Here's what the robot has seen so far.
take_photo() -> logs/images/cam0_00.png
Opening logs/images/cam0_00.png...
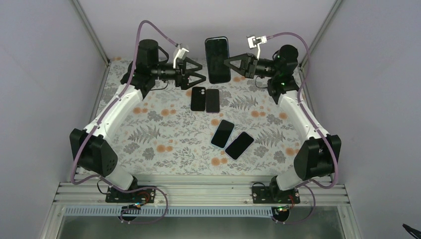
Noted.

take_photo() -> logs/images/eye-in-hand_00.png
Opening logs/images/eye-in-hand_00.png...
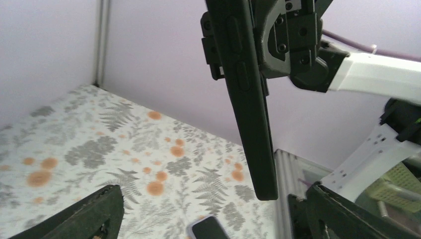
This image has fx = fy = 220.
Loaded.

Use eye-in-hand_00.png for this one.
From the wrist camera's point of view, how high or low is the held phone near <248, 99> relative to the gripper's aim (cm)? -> 4.3 centimeters up.
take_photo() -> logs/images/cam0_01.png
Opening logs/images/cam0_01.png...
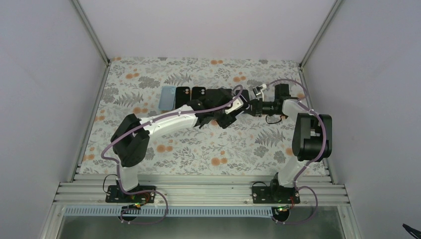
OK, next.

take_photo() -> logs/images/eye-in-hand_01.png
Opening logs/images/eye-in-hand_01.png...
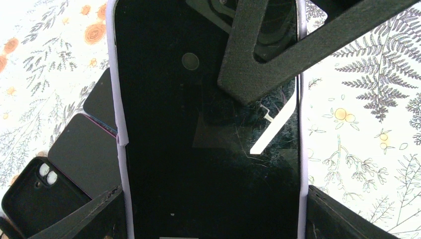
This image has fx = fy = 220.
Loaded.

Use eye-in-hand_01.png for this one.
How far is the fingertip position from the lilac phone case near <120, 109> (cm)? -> Approximately 5.4 centimeters.
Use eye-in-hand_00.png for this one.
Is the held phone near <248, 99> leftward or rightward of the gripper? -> Right.
